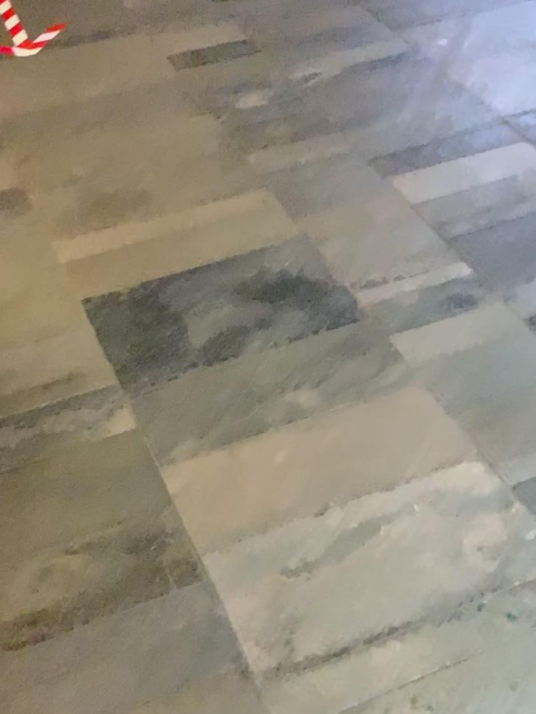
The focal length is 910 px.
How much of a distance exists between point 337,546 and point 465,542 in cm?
24

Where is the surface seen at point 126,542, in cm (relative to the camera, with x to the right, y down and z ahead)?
(-26, 34, 166)

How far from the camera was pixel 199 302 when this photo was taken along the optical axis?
2.16 meters

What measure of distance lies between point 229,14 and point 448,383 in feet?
6.41

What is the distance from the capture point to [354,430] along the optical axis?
185cm

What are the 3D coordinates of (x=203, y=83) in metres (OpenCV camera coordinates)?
(-0.21, -0.87, 2.95)

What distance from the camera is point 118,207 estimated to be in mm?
2444

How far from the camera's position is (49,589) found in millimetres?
1590

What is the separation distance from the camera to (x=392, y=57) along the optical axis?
308 cm

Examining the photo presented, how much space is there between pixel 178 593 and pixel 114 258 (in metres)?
0.99

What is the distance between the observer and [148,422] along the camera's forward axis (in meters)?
1.88

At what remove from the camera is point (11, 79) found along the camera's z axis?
299 centimetres

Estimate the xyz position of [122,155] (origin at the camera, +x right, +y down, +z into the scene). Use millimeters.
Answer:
(-416, -572, 2625)

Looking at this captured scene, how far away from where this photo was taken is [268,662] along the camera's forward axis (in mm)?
1484

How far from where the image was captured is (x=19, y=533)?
168cm

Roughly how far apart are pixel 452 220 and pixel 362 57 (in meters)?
0.95

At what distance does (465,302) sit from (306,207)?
0.53m
